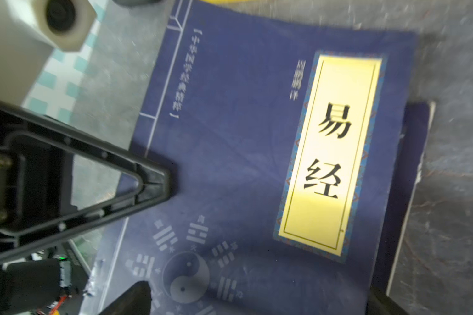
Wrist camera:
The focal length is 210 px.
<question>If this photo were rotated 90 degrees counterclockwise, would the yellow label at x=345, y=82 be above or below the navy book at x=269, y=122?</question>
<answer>Above</answer>
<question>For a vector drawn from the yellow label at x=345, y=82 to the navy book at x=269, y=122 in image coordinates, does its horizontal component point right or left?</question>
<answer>Left</answer>
